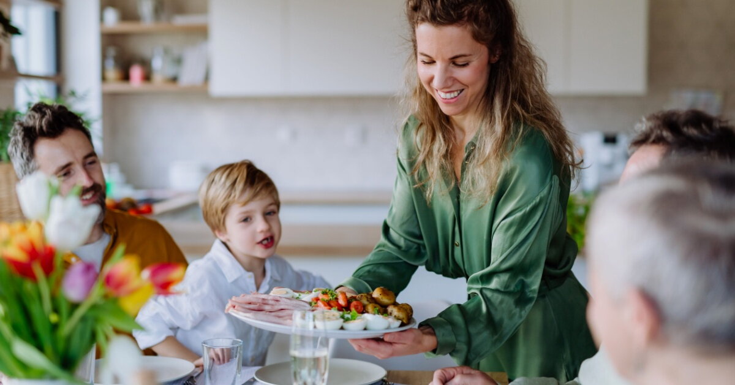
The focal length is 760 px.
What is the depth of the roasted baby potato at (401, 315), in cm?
148.7
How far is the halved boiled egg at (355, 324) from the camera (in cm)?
139.2
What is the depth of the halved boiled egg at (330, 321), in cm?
137.5
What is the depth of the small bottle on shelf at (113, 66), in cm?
543.4
